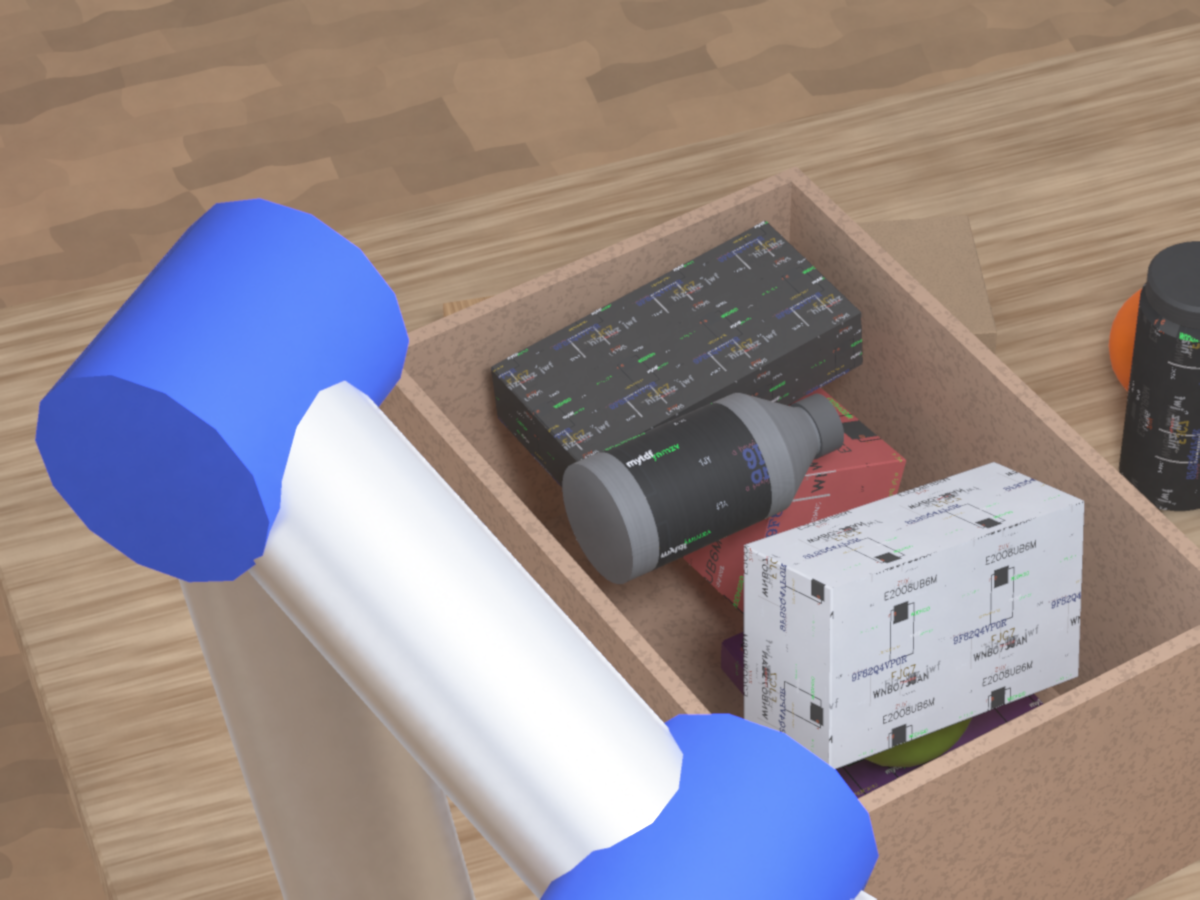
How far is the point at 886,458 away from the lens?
6.518 feet

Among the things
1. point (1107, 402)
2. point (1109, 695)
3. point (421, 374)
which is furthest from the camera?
point (1107, 402)

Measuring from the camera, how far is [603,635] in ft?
5.983

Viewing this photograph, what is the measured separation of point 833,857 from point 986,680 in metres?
0.529

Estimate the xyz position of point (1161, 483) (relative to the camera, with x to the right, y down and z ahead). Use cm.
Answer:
(29.9, 1.8, 208.5)

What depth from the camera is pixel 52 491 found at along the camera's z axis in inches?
83.47

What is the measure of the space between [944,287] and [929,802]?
1.454 ft

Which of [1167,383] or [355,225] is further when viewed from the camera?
[355,225]

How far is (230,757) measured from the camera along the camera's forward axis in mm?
1983

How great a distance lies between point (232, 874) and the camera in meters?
1.929

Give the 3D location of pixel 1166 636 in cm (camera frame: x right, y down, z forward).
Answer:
(27.3, 9.0, 188.7)

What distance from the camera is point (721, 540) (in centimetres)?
199.0

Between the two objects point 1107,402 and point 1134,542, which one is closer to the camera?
point 1134,542

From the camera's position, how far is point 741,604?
1.983 metres

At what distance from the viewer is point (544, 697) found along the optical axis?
1315mm

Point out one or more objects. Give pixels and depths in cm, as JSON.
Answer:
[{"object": "bottle", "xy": [694, 480], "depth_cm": 187.6}]

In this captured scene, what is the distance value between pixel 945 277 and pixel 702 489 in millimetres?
307

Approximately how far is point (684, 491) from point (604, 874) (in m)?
0.595
